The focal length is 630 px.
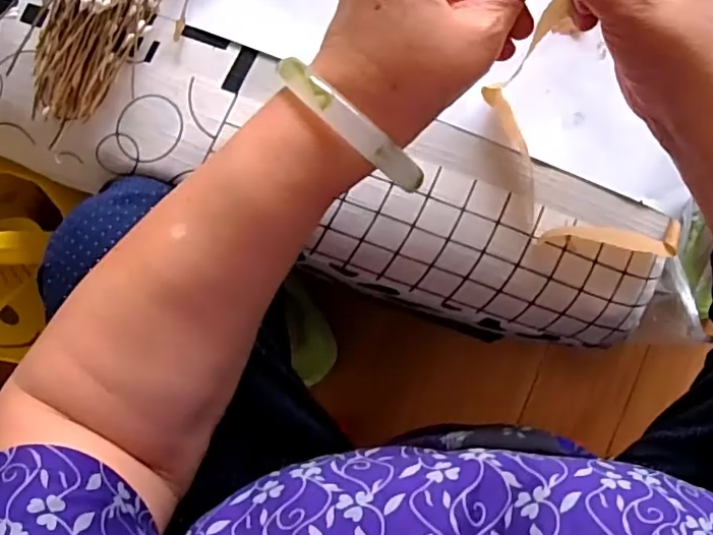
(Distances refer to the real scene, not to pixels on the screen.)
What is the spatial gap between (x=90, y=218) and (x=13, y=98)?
0.134 metres

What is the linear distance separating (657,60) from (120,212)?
26.9 cm

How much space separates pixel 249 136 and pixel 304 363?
21.76 inches

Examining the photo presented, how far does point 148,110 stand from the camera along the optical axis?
0.351 meters

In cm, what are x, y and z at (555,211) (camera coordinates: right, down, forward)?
(11.3, -3.1, 34.0)

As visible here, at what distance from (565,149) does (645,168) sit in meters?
0.053

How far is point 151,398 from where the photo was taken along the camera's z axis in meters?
0.256

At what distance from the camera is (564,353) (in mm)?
745

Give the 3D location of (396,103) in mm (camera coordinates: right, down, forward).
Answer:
(14, -61, 230)

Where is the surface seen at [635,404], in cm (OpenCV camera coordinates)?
(35.1, 18.5, 73.7)

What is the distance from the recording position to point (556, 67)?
33.3 cm

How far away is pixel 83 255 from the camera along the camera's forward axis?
302 mm

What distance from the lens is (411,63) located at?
0.222m

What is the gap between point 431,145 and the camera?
0.342m

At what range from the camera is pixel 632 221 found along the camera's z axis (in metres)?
0.340

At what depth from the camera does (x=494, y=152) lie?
33.7cm

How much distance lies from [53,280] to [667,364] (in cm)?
70.9
